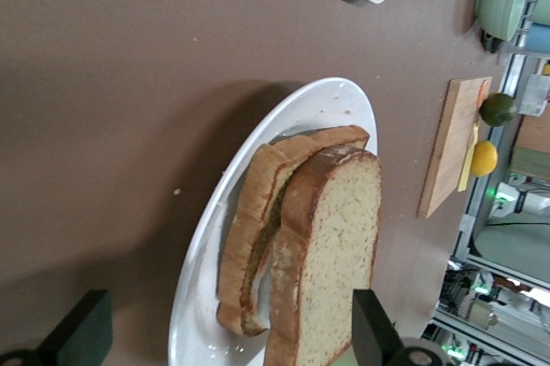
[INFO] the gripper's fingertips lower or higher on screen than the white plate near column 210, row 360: higher
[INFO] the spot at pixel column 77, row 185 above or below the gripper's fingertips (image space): above
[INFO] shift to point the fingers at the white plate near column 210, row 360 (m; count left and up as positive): +0.02, -0.07
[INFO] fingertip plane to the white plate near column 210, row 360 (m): 0.06
